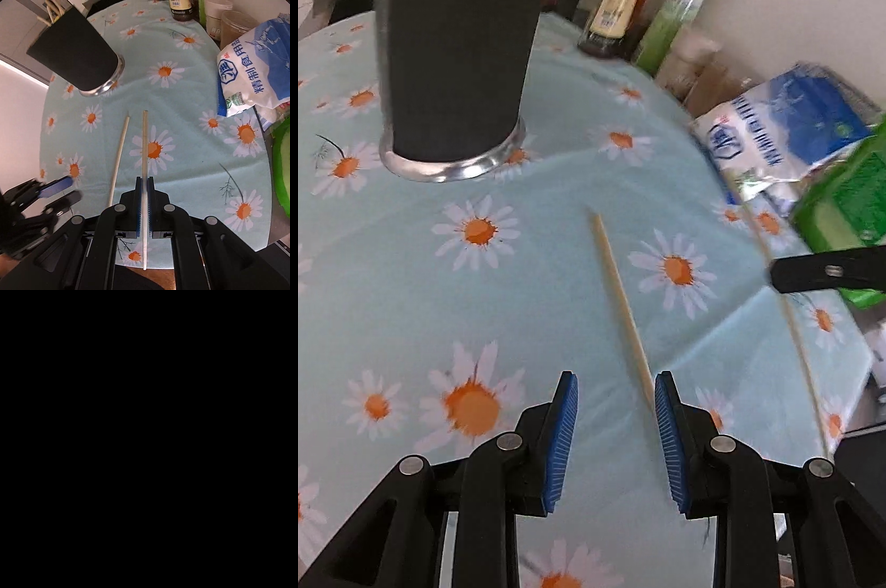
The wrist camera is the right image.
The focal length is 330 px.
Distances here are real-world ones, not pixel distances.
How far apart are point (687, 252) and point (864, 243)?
19.1cm

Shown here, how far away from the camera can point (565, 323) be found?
0.593 ft

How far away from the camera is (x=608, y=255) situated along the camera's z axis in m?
0.207

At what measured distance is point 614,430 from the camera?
0.161 metres

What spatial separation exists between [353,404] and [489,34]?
204 mm

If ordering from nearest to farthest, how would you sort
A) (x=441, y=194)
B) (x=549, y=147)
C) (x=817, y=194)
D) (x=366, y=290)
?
(x=366, y=290) < (x=441, y=194) < (x=549, y=147) < (x=817, y=194)

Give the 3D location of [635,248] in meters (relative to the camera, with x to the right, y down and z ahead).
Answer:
(0.029, -0.031, 0.217)

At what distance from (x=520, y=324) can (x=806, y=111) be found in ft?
1.014

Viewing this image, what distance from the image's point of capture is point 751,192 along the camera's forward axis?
27.4 centimetres

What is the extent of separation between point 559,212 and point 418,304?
108 millimetres

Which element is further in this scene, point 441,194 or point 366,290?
point 441,194

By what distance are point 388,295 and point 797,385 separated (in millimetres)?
280

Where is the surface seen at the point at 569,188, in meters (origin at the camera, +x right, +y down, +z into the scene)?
(-0.017, -0.075, 0.225)

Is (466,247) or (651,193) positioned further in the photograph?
(651,193)

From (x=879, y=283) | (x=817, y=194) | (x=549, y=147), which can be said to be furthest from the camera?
(x=817, y=194)

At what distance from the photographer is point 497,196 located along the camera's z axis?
206 millimetres

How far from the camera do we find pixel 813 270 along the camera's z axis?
0.431 ft

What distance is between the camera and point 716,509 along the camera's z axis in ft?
0.188

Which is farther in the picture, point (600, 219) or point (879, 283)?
point (600, 219)

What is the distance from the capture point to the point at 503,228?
0.197m

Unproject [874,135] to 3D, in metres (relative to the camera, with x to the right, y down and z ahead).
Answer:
(0.253, -0.149, 0.188)

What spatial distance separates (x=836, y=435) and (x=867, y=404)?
1.790 meters

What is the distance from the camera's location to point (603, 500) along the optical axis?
5.60 inches
